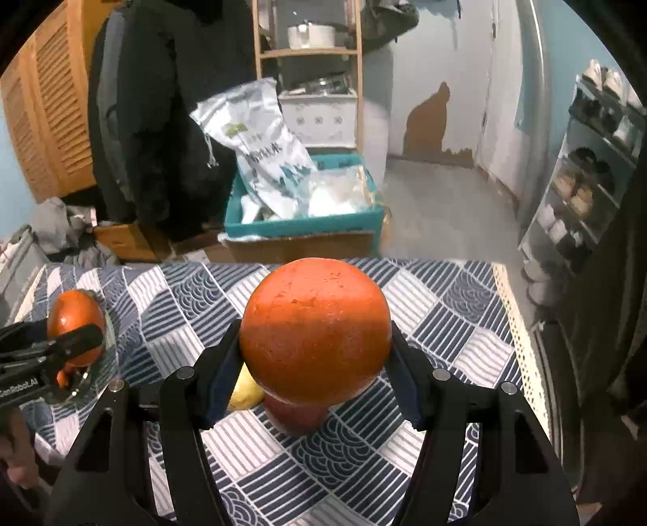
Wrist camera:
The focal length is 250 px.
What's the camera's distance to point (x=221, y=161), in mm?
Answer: 534
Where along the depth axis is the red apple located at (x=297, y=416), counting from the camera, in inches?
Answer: 8.3
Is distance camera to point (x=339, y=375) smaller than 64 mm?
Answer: Nope.
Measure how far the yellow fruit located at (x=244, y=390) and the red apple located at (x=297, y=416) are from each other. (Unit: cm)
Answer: 6.0
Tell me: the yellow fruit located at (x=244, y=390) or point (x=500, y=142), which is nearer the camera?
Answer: yellow fruit located at (x=244, y=390)
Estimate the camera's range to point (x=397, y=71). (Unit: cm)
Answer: 107.1
